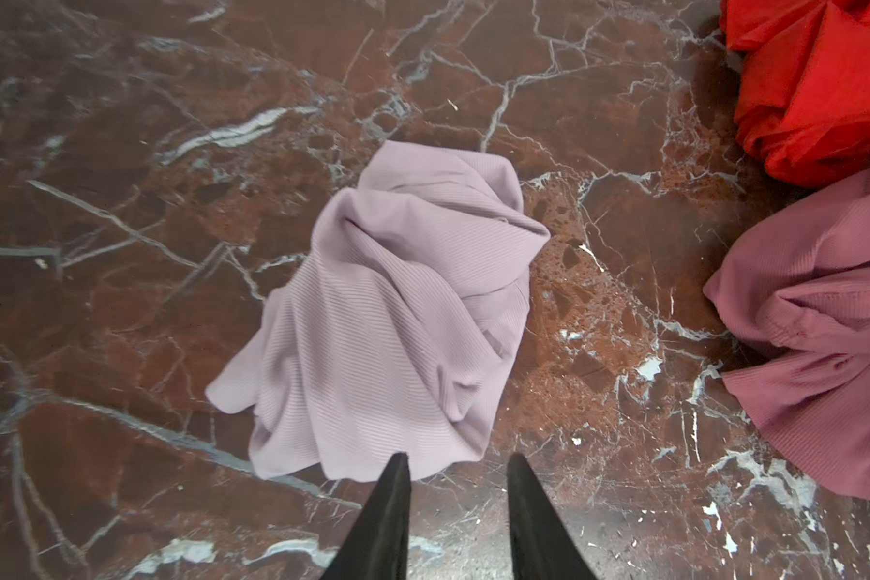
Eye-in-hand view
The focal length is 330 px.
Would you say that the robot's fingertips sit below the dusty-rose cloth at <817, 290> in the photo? Yes.
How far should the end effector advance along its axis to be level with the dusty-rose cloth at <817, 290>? Roughly 11.2 cm ahead of the tips.
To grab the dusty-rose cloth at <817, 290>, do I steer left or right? Right for the dusty-rose cloth at <817, 290>.
